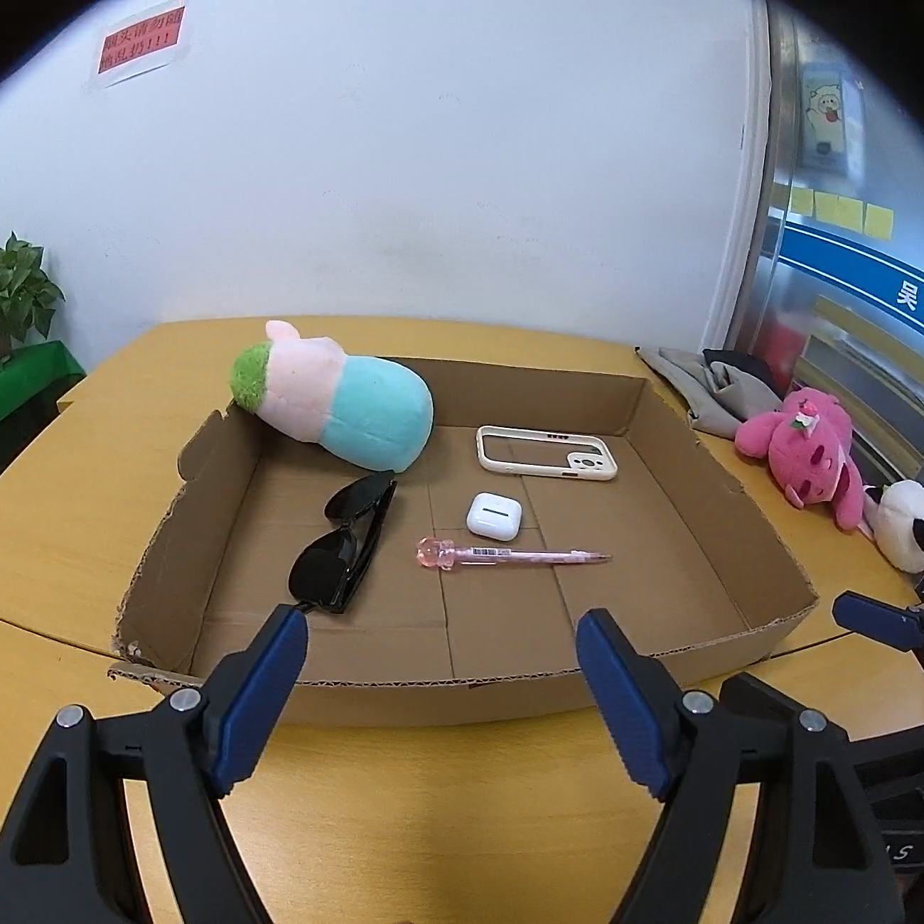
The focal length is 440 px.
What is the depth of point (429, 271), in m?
0.766
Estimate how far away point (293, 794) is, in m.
0.182
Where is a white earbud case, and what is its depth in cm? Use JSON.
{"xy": [493, 514], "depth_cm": 34.7}
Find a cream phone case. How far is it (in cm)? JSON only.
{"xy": [546, 464], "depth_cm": 43.0}
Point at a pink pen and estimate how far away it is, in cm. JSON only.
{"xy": [509, 555], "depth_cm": 32.4}
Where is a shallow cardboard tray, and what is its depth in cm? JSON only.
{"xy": [758, 527], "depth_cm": 28.3}
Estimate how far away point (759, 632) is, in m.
0.202
